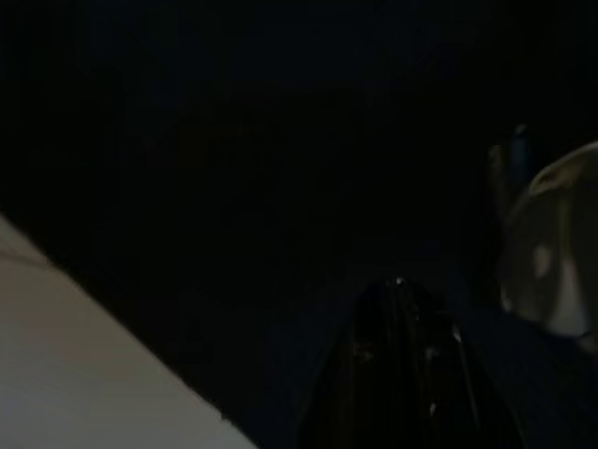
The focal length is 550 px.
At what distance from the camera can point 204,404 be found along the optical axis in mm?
668

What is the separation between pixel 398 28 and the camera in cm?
52.2

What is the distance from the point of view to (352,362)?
0.082m

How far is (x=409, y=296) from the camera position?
92mm
